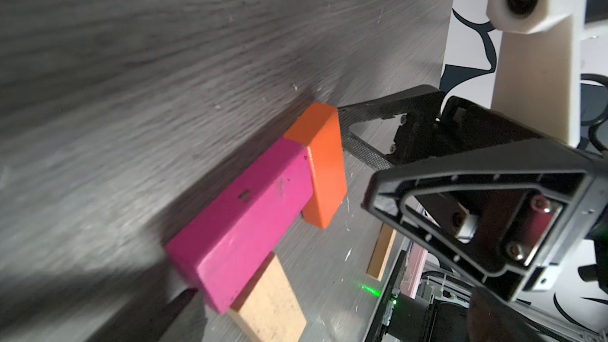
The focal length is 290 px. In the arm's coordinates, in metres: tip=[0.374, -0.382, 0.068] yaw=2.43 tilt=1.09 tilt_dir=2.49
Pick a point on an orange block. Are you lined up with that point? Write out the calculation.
Orange block: pixel (316, 131)
Spot straight below the gripper: (254, 269)
Error right in the image ≈ 0.043 m
Error up in the image ≈ 0.037 m
Image right, in the arm's axes = (cos(yaw), sin(yaw)) = (cos(2.43), sin(2.43)) = (-0.757, 0.653)
Image up, in the arm's axes = (-sin(yaw), cos(yaw)) = (-0.653, -0.757)
Move = error right · image right + error up · image up = 0.043 · (-0.757, 0.653) + 0.037 · (-0.653, -0.757) = (-0.057, 0.000) m
New position = tip + move = (0.374, -0.382) + (-0.057, 0.000) = (0.317, -0.382) m
Distance to move = √((-0.057)² + 0.000²) = 0.057 m
Lined up (within 0.02 m)? 0.057 ≥ 0.02, so no
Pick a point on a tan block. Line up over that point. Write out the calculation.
Tan block: pixel (265, 311)
Spot straight below the gripper: (254, 269)
Error right in the image ≈ 0.004 m
Error up in the image ≈ -0.027 m
Image right, in the arm's axes = (cos(yaw), sin(yaw)) = (cos(2.43), sin(2.43)) = (-0.757, 0.653)
Image up, in the arm's axes = (-sin(yaw), cos(yaw)) = (-0.653, -0.757)
Move = error right · image right + error up · image up = 0.004 · (-0.757, 0.653) + (-0.027) · (-0.653, -0.757) = (0.015, 0.023) m
New position = tip + move = (0.374, -0.382) + (0.015, 0.023) = (0.389, -0.359) m
Distance to move = √(0.015² + 0.023²) = 0.027 m
Lined up before moving (within 0.02 m)? 0.027 ≥ 0.02, so no
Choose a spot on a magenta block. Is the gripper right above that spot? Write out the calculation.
Magenta block: pixel (218, 250)
Spot straight below the gripper: (254, 269)
Error right in the image ≈ -0.014 m
Error up in the image ≈ 0.019 m
Image right, in the arm's axes = (cos(yaw), sin(yaw)) = (cos(2.43), sin(2.43)) = (-0.757, 0.653)
Image up, in the arm's axes = (-sin(yaw), cos(yaw)) = (-0.653, -0.757)
Move = error right · image right + error up · image up = -0.014 · (-0.757, 0.653) + 0.019 · (-0.653, -0.757) = (-0.002, -0.024) m
New position = tip + move = (0.374, -0.382) + (-0.002, -0.024) = (0.372, -0.406) m
Distance to move = √((-0.002)² + (-0.024)²) = 0.024 m
Lined up (within 0.02 m)? 0.024 ≥ 0.02, so no
